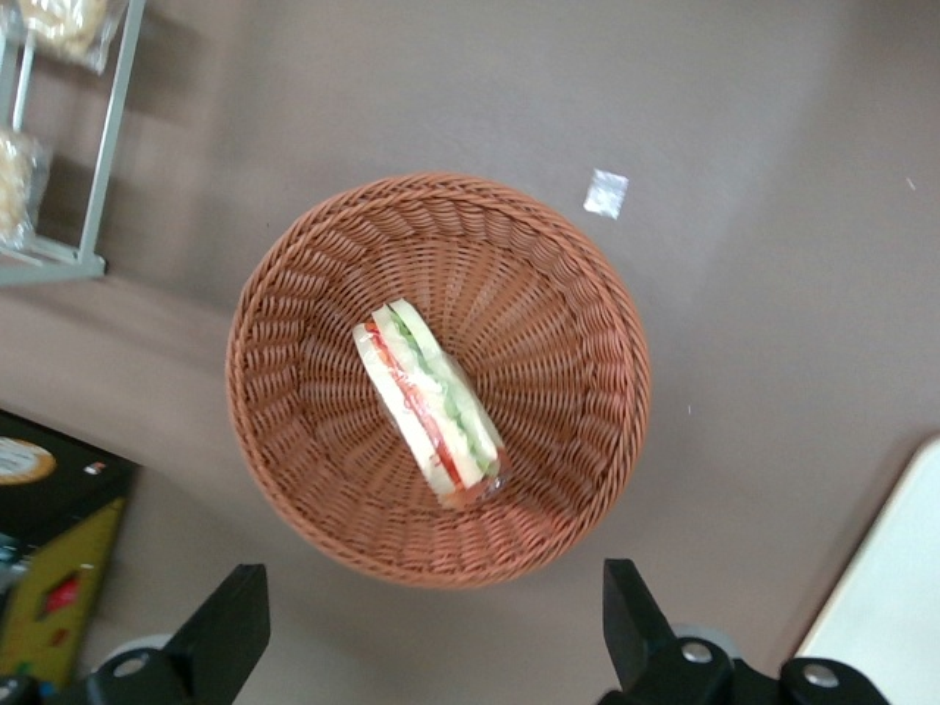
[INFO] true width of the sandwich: 5.2 cm
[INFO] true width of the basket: 29.0 cm
